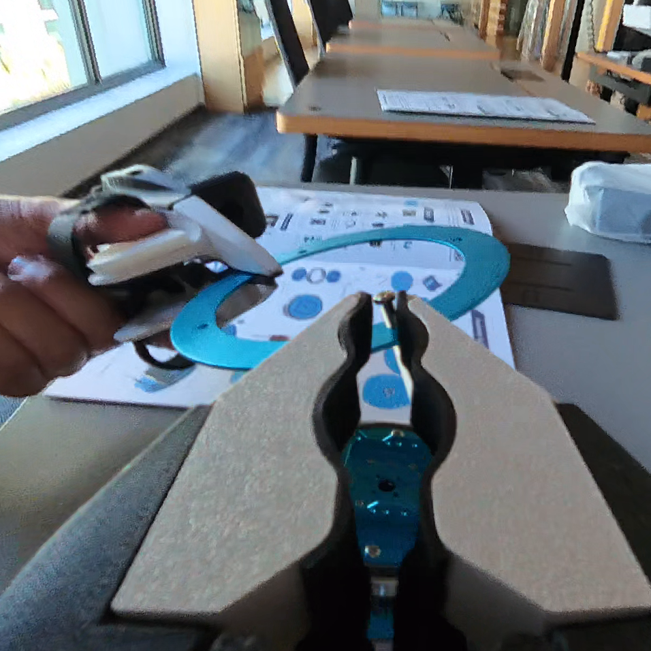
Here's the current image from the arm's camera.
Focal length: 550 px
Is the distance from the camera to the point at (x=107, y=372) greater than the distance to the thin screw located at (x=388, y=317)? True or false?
true
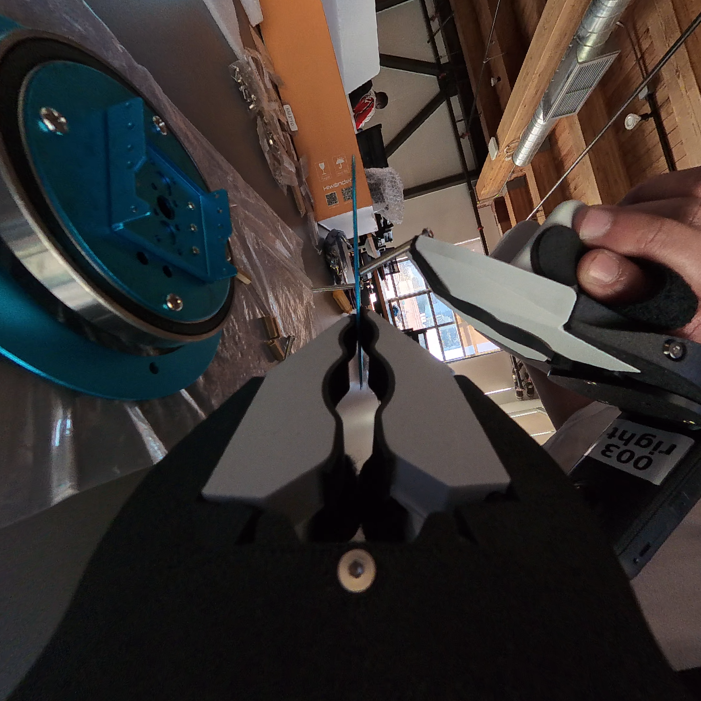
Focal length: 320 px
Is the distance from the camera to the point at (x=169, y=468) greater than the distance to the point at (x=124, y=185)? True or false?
false
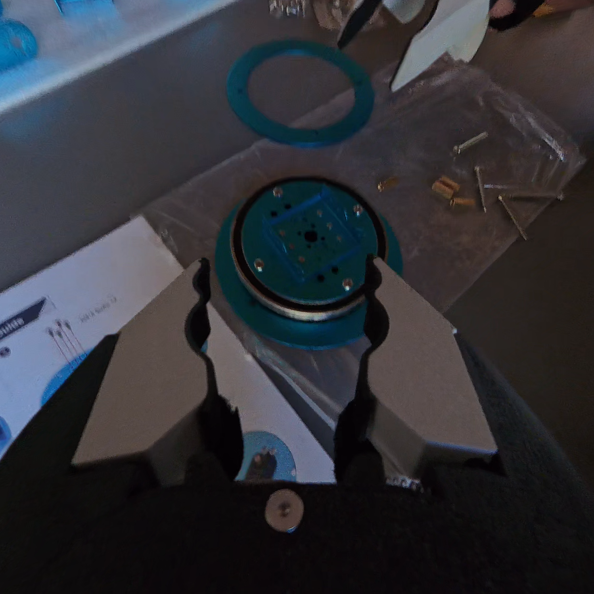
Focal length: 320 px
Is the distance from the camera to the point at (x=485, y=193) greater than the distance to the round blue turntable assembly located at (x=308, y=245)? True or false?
true
